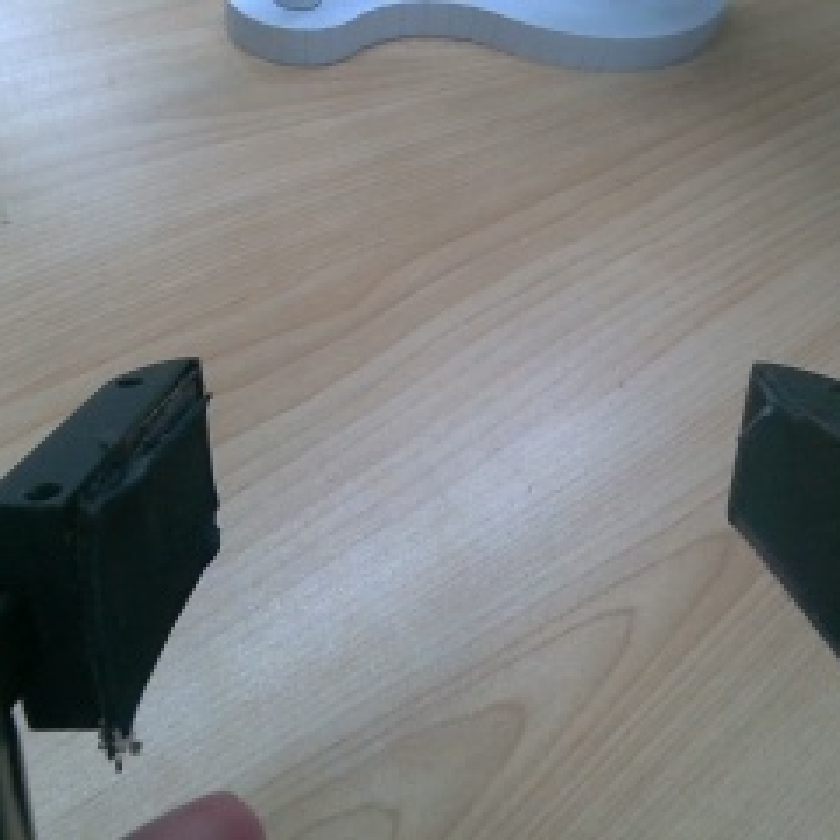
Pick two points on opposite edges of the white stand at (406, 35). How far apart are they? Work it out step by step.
Actual span ≈ 21.5 cm
Endpoints: (232, 35), (712, 35)
Span in pixels = 712 - 232 = 480 px
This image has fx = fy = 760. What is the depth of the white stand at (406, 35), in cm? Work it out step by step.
Distance = focal length * actual span / span in pixels = 760 * 21.5 / 480 = 34.0 cm
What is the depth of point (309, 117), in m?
0.288
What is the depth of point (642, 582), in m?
0.199
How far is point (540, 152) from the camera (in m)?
0.294
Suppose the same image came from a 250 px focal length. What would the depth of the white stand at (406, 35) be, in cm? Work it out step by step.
Distance = focal length * actual span / span in pixels = 250 * 21.5 / 480 = 11.2 cm
